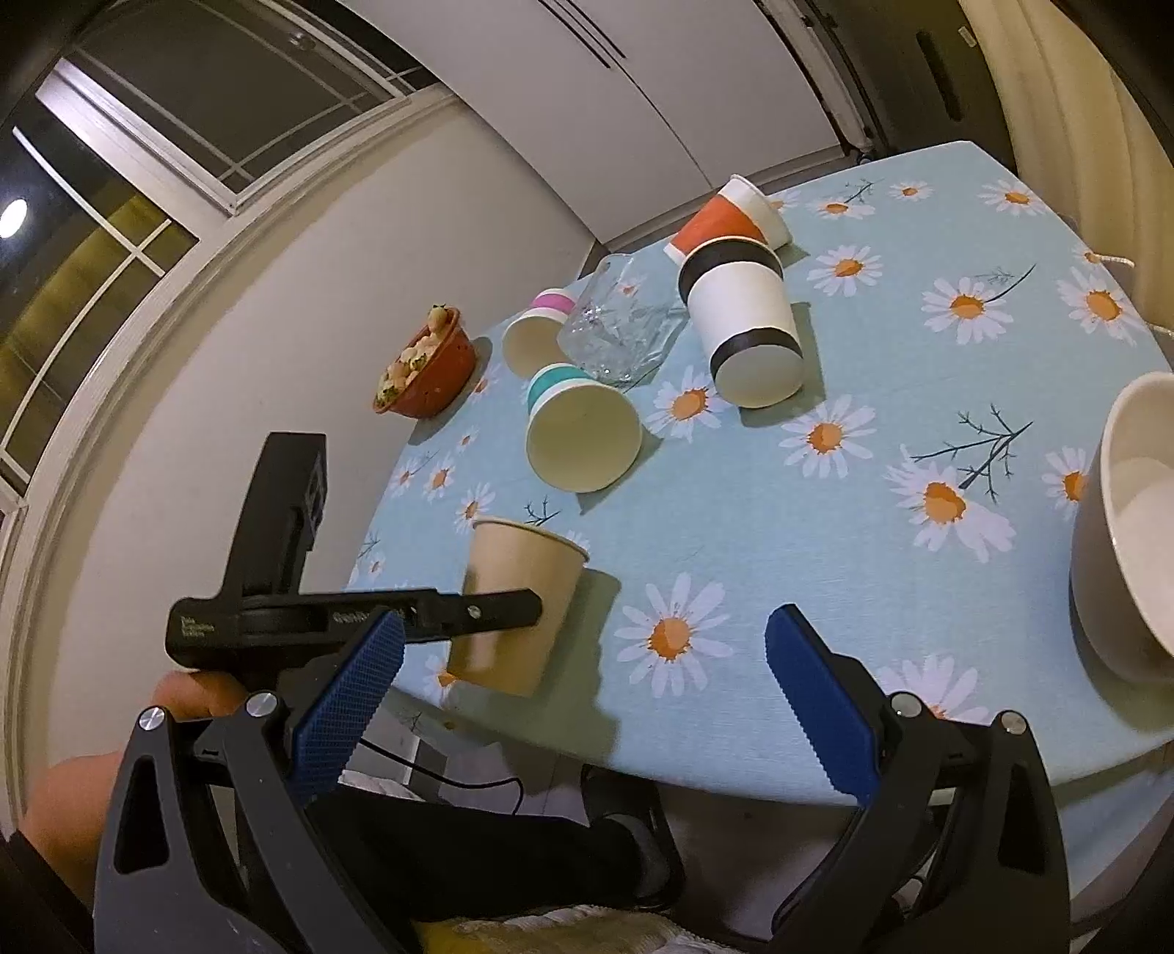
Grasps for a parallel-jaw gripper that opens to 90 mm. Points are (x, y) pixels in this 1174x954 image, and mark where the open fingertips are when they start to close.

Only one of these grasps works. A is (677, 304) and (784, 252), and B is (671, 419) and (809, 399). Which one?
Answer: A

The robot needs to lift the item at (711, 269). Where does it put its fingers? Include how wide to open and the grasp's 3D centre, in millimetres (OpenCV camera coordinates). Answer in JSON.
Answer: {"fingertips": [[685, 344], [804, 294]], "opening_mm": 83, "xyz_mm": [98, -102, 246]}

